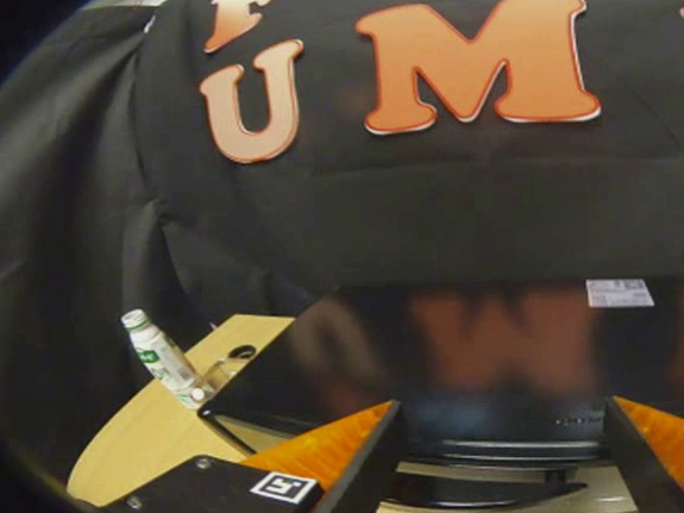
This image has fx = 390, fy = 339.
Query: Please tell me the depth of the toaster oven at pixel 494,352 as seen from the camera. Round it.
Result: 22 cm.
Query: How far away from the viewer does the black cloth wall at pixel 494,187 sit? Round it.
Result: 55 cm.
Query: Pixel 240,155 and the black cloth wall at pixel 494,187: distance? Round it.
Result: 52 cm.
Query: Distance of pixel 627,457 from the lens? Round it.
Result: 9 cm.
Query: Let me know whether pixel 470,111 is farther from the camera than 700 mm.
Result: Nope.
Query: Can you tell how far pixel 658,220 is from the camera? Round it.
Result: 43 cm.
